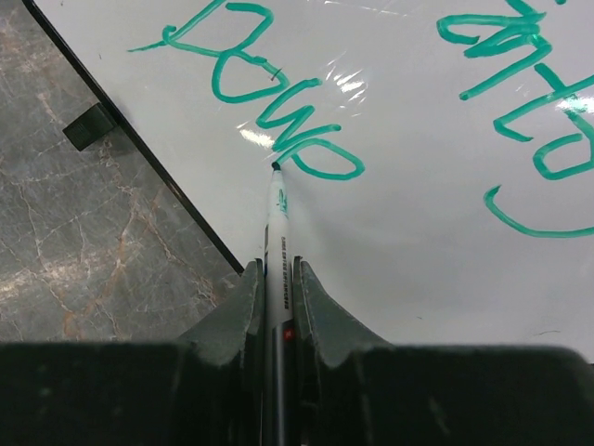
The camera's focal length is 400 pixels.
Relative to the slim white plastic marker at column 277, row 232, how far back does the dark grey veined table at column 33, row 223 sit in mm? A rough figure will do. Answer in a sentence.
The difference in camera distance, the dark grey veined table at column 33, row 223 minus the slim white plastic marker at column 277, row 232, is 61 mm.
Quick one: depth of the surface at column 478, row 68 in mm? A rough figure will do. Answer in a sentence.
The picture puts the surface at column 478, row 68 at a depth of 139 mm.
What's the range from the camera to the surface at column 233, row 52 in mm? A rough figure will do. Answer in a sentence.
Along the camera's viewing axis, the surface at column 233, row 52 is 162 mm out.
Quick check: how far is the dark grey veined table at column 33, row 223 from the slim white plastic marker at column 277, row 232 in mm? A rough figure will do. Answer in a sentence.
The slim white plastic marker at column 277, row 232 lies at a distance from the dark grey veined table at column 33, row 223 of about 149 mm.
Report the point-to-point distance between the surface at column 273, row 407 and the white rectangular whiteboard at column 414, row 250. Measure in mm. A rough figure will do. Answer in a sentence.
As the crow flies, the surface at column 273, row 407 to the white rectangular whiteboard at column 414, row 250 is 109 mm.
